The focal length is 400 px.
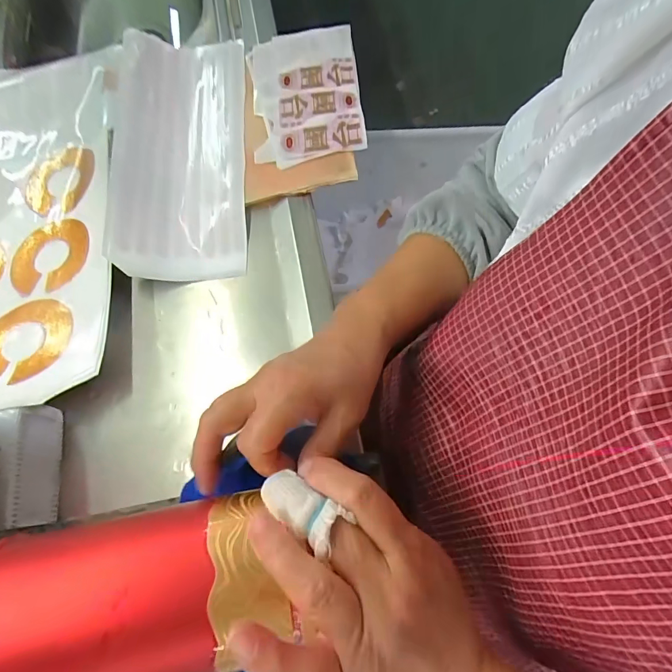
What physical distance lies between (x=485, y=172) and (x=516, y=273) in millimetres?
125

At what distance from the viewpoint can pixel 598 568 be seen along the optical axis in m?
0.179

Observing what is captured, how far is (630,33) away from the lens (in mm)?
171

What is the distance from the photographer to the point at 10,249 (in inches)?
16.79

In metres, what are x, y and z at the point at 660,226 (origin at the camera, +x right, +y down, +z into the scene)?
(0.135, -0.045, 0.166)

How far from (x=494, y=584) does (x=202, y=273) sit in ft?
1.141

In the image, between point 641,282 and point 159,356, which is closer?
point 641,282

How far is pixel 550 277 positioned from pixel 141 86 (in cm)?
48.9

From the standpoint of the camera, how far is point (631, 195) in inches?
6.93

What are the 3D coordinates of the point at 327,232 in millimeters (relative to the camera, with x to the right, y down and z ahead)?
(-26, -304, 1174)

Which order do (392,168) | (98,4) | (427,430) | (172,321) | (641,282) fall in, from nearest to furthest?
(641,282)
(427,430)
(172,321)
(98,4)
(392,168)

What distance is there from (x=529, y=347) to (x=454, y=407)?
0.263 feet

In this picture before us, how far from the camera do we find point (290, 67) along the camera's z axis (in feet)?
1.498

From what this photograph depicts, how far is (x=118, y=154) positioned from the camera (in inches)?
17.15

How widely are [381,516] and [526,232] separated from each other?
0.585ft

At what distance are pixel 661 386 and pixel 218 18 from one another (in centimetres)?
64.1

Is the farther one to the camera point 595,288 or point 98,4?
point 98,4

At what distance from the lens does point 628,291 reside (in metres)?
0.177

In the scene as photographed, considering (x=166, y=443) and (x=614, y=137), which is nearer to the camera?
(x=614, y=137)

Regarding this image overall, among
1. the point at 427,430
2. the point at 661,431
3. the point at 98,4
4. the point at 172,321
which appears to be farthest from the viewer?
the point at 98,4

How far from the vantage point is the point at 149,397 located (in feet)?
1.157

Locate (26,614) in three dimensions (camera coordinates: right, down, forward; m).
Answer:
(-0.146, 0.131, 0.189)

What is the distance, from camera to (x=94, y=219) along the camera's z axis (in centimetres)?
40.9
